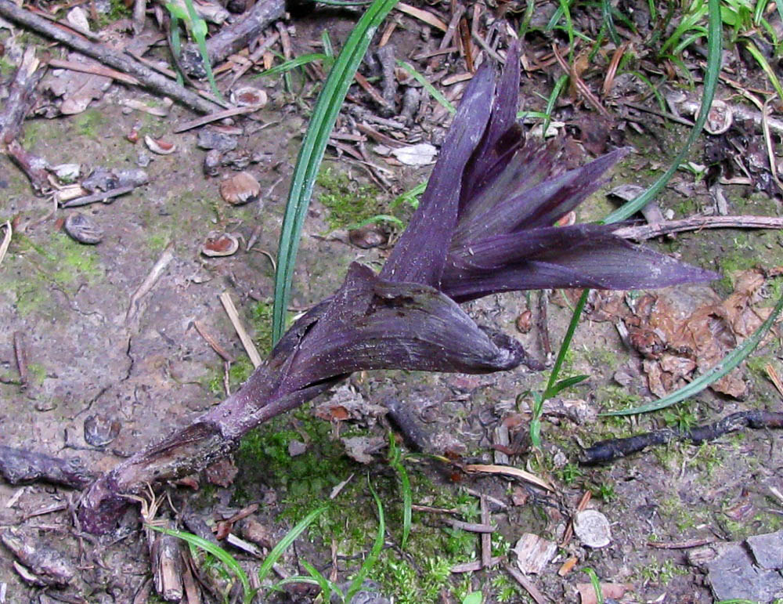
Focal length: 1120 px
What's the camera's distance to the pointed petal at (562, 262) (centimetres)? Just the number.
28.1

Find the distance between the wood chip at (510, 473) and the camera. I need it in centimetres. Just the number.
38.2

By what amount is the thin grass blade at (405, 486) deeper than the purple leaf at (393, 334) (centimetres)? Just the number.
7.0

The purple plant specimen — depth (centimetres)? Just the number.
27.9

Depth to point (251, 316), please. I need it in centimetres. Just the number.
41.3

